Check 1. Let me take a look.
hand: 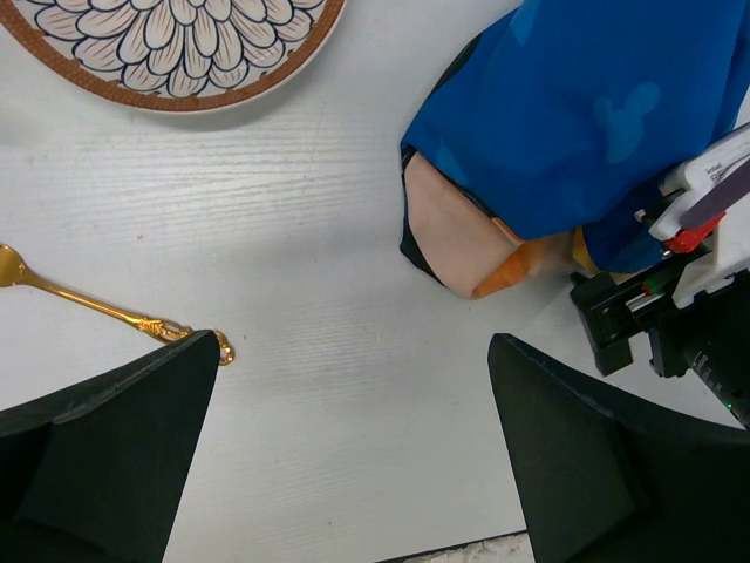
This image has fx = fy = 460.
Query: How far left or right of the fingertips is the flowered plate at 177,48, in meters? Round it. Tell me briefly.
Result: Just about 0.11 meters to the left.
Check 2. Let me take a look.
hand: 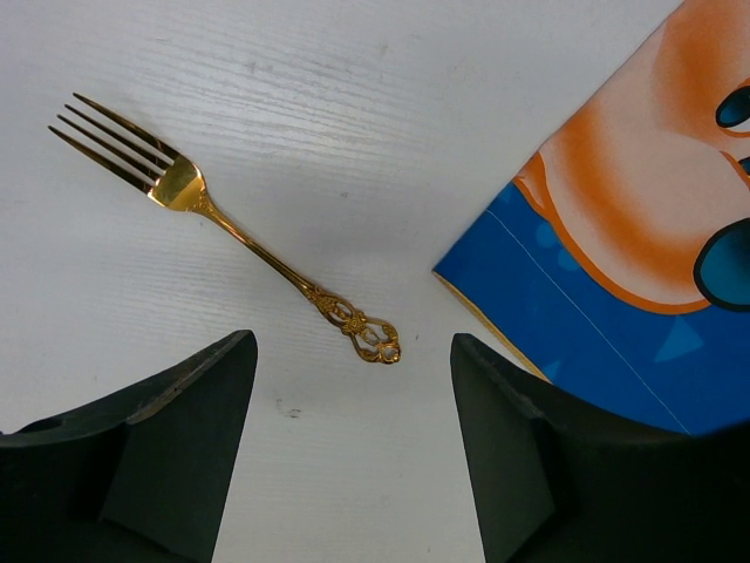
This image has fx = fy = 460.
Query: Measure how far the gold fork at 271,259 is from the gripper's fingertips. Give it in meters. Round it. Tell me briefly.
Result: Around 0.11 meters to the gold fork at 271,259.
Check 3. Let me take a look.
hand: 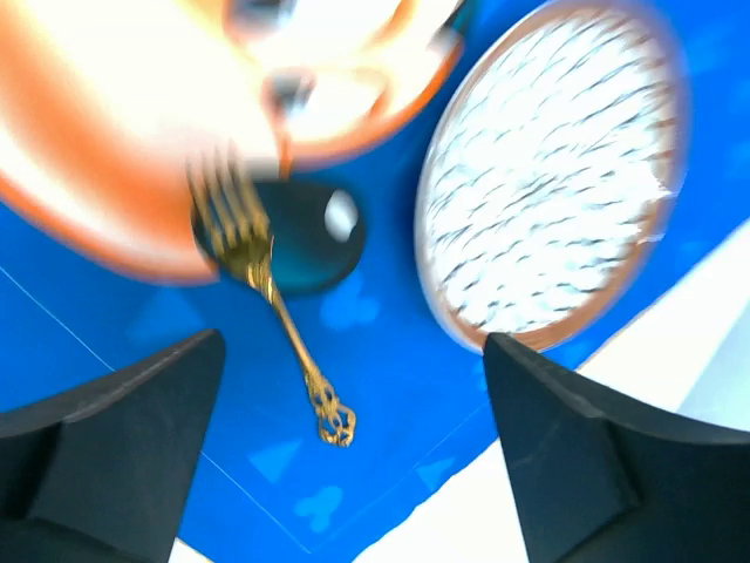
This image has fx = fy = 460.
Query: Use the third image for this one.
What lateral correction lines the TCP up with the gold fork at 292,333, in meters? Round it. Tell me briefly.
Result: For the gold fork at 292,333: 0.04 meters to the left.
